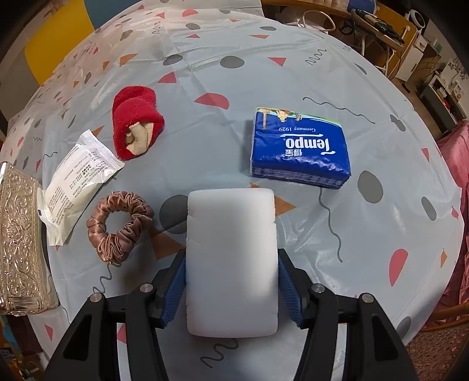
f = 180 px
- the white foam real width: 5.6 centimetres
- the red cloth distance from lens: 12.6 centimetres
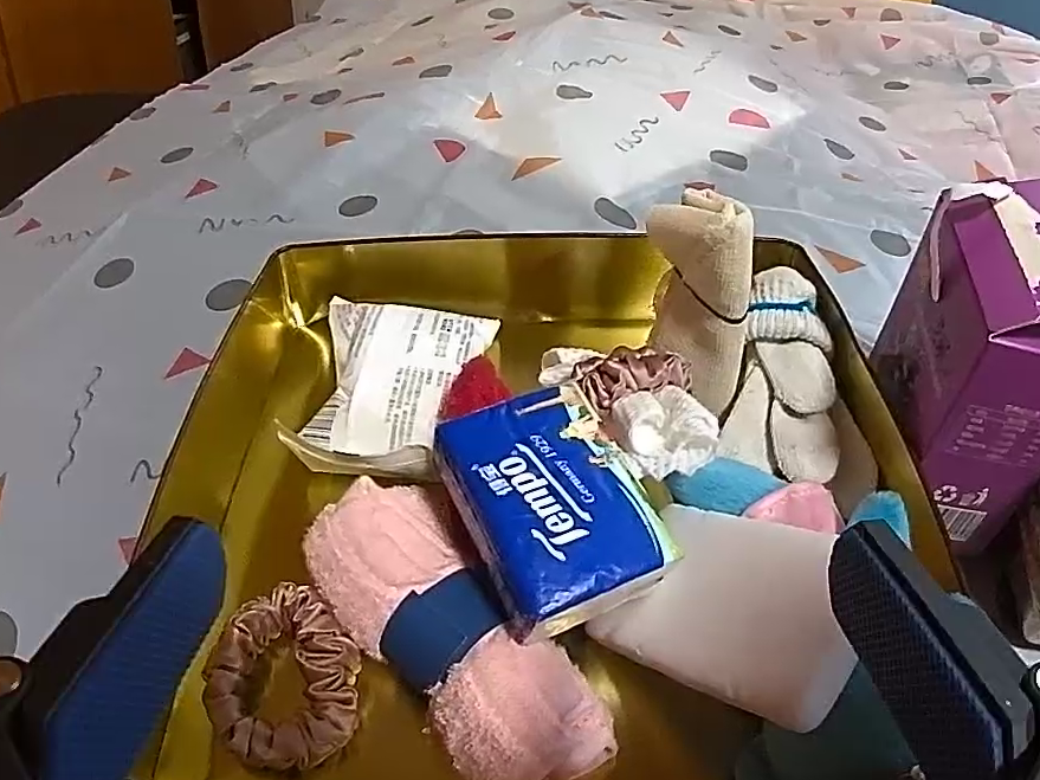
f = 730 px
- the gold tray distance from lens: 32.6 centimetres
